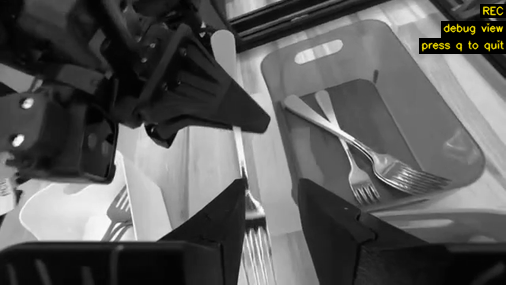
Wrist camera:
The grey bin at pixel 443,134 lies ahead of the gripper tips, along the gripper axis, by 6.3 inches.
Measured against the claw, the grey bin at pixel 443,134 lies right.
